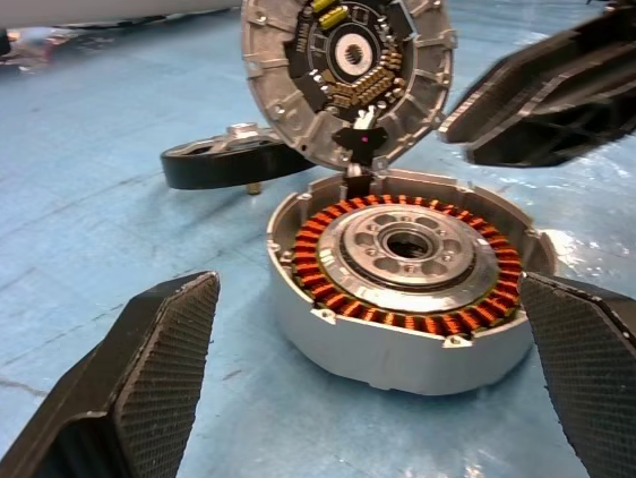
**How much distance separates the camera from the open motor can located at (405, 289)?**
5 in

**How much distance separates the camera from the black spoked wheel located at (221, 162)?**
7 in

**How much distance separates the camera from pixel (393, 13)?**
7 in

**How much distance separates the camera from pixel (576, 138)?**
5 in

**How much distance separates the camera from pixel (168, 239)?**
8 in

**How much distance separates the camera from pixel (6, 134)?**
12 in

